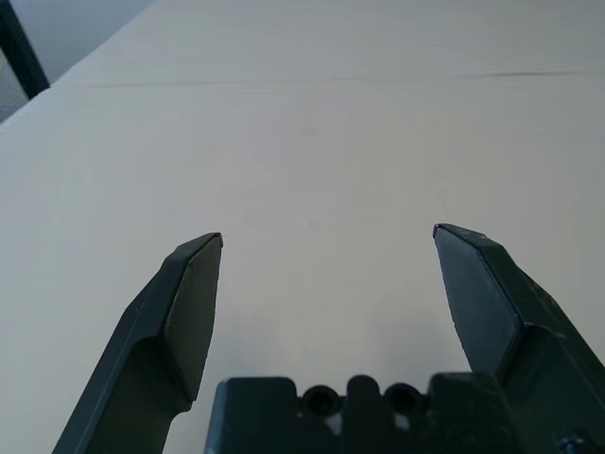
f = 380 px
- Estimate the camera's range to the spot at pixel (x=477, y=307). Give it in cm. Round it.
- 9 cm
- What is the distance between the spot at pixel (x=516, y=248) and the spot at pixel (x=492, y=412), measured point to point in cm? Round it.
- 18 cm
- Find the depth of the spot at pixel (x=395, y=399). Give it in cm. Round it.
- 6 cm
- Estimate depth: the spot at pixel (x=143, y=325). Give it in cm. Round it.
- 8 cm
